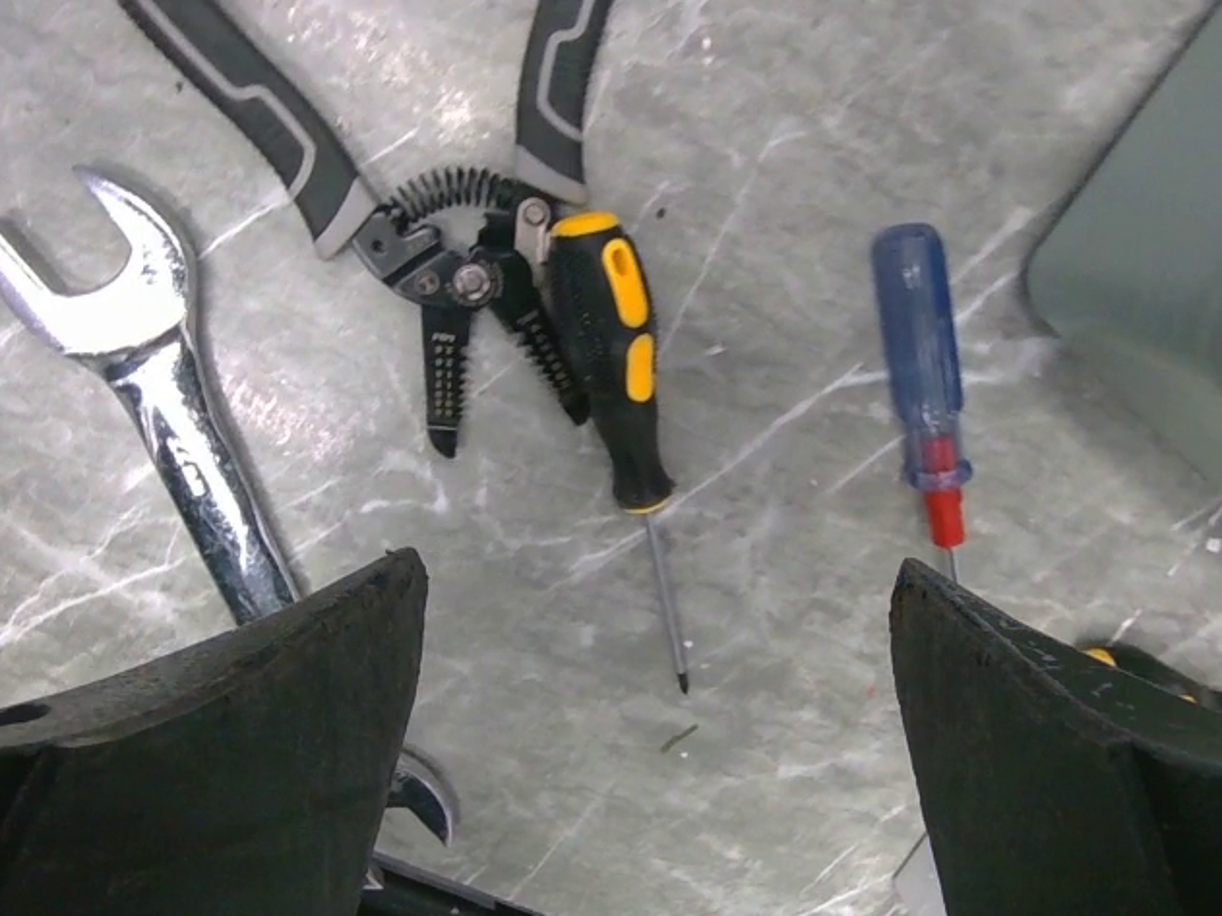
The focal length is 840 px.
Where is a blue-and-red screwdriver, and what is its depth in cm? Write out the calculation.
Location: (922, 370)
Edges: (891, 406), (962, 396)
Size in the image = sqrt((962 - 891)^2 + (406 - 396)^2) = 72 px
True size: about 2.1 cm
Distance from the camera = focal length * true size / size in the image = 840 * 2.1 / 72 = 24.5 cm
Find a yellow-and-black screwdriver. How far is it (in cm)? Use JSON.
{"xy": [620, 370], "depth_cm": 22.2}
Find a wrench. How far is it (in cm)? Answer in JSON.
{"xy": [167, 388], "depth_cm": 21.3}
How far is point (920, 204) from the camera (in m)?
0.251
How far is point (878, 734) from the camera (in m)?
0.312
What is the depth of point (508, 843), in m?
0.290
